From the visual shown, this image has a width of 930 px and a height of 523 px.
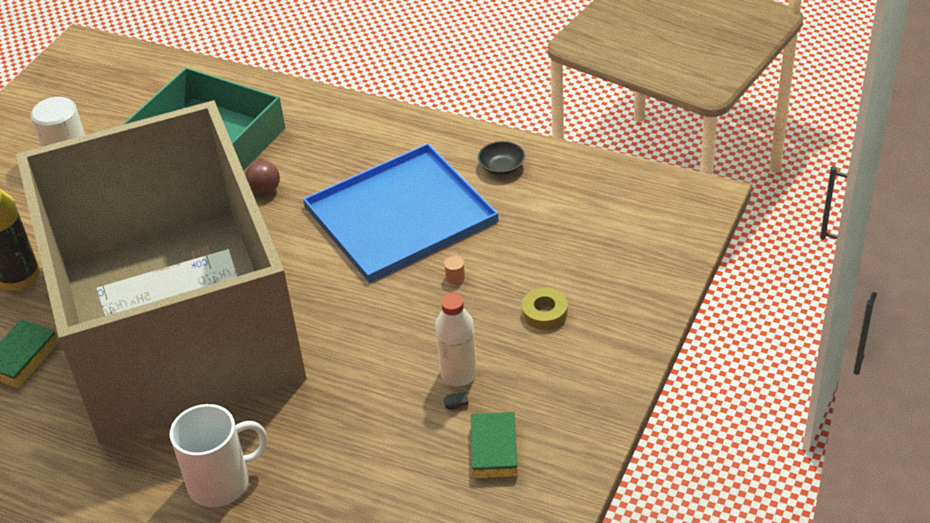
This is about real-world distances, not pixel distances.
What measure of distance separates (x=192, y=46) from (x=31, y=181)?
6.614 feet

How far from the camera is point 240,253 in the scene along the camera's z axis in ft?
7.369

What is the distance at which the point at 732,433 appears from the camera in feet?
9.599

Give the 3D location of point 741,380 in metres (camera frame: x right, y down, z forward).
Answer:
(0.583, 0.250, 3.025)

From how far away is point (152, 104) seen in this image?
244.2 centimetres

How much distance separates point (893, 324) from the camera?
224.2 cm

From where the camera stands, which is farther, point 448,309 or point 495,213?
point 495,213

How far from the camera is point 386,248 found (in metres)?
2.233

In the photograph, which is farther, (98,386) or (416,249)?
(416,249)

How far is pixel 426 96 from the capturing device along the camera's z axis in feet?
12.421

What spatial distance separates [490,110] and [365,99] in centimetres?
124.5

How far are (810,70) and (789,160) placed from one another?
1.227 ft

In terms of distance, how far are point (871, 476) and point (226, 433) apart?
119.2 centimetres

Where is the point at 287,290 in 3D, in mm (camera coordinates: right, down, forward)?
(-238, 40, 1927)

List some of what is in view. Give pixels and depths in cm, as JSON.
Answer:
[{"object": "mug", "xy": [217, 465], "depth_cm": 184.8}, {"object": "sponge", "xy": [493, 444], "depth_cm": 191.8}]

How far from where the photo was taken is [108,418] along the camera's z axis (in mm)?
1962

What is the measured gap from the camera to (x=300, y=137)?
2447mm

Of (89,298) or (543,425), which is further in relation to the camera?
(89,298)
